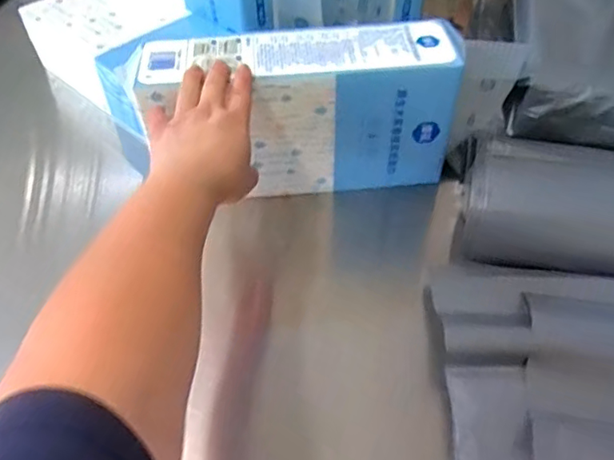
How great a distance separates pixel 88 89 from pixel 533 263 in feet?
2.024

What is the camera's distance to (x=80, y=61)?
0.746 metres

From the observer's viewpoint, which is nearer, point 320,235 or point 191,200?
point 191,200

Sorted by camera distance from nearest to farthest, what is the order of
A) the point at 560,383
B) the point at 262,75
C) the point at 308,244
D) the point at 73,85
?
the point at 560,383
the point at 262,75
the point at 308,244
the point at 73,85

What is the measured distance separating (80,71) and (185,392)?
0.602 meters

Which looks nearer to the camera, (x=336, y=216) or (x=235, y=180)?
(x=235, y=180)

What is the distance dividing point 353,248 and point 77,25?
1.580 ft

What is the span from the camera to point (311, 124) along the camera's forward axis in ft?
1.853

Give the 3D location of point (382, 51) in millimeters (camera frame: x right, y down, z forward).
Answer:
(75, -178, 548)

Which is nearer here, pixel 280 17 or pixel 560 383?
pixel 560 383

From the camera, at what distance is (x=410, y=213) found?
0.687 metres

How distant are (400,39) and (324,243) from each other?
0.236 metres

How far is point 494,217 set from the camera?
1.833ft

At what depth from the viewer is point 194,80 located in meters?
0.511

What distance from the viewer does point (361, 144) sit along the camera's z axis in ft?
1.939

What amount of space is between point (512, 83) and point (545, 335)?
0.291 m

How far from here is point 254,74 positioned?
1.715ft

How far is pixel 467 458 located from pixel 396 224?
32.8 centimetres

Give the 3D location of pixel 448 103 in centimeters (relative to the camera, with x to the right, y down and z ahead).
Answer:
(14.4, -12.9, 56.3)

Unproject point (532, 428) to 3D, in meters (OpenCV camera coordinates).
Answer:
(0.174, 0.154, 0.427)

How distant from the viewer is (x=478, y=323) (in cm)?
47.4

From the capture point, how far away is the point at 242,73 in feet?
1.667

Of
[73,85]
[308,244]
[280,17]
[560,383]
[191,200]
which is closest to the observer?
[191,200]
